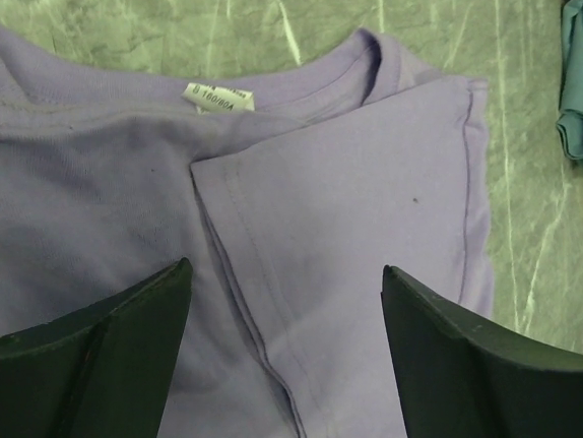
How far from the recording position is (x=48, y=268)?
0.129 m

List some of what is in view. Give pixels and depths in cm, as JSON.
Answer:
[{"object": "folded-in sleeve", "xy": [364, 192], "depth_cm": 21.8}, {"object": "collar tag", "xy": [219, 98], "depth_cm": 16.8}]

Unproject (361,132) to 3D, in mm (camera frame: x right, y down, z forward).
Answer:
(38, -47, 215)

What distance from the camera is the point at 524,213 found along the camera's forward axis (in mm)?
338

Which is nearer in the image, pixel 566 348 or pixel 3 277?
pixel 3 277

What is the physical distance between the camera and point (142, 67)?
15.9cm

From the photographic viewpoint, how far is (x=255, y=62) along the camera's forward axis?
189 millimetres

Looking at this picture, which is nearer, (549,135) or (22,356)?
(22,356)

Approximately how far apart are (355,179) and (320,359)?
0.313ft

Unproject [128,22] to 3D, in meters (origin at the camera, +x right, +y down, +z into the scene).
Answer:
(-0.063, -0.076, 0.156)

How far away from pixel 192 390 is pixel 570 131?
0.424 metres

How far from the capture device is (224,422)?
0.166 metres

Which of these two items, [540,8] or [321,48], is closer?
[321,48]

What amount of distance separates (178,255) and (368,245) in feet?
0.362

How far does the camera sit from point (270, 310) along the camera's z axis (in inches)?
6.94

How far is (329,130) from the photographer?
0.205m

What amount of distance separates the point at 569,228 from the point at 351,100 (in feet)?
1.025

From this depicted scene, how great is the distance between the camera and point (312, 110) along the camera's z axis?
202mm
